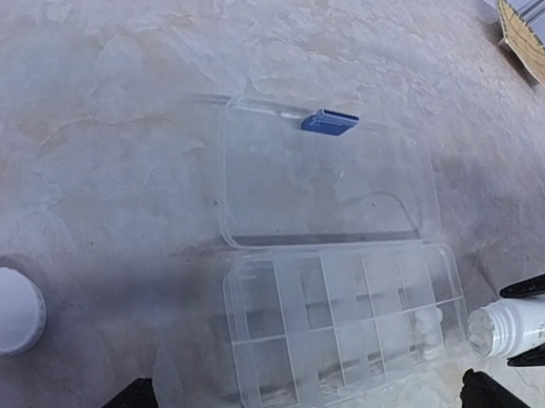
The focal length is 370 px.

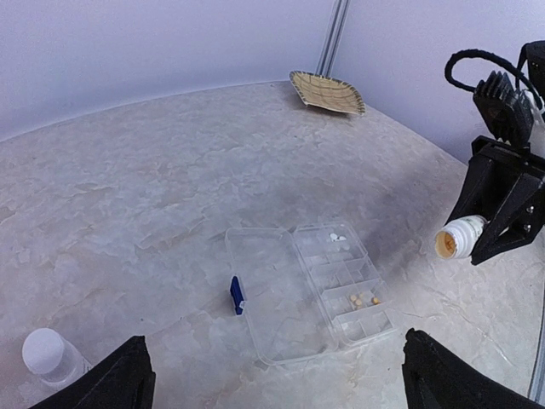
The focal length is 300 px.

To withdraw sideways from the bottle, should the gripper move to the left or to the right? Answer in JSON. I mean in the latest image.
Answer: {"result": "left"}
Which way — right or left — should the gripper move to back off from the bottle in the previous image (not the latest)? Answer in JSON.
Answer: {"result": "left"}
